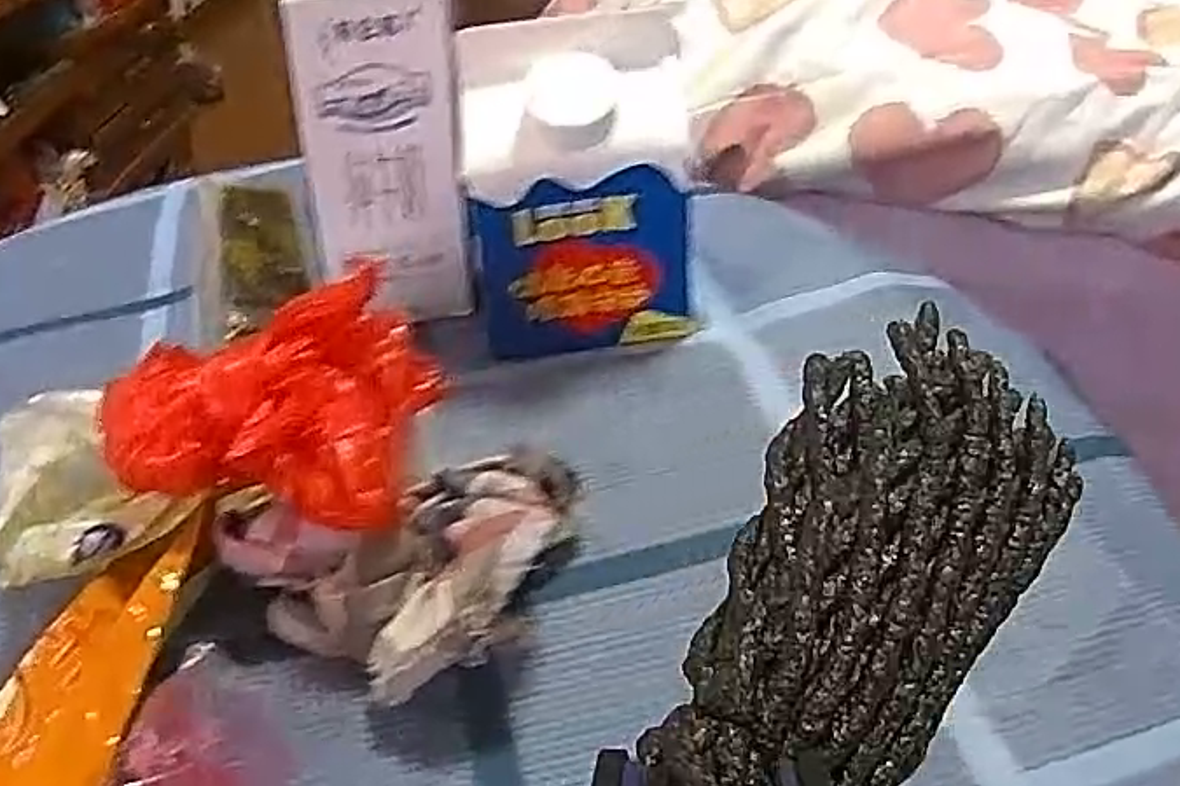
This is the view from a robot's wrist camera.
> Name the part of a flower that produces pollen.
The anther
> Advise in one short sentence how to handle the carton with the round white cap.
Grip it gently by its sides and keep it upright in case it holds liquid.
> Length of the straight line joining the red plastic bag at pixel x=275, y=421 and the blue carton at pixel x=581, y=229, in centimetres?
13.8 centimetres
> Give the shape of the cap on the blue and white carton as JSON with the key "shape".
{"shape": "round"}
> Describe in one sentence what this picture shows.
Crumpled wrappers and scraps, two upright cartons and a dark, bumpy, finger-like object are seen on a blue-grey striped cloth, with a heart-patterned fabric behind.
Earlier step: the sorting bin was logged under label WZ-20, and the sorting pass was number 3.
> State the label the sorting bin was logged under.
WZ-20
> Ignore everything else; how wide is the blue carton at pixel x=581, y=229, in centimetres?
6.8 centimetres
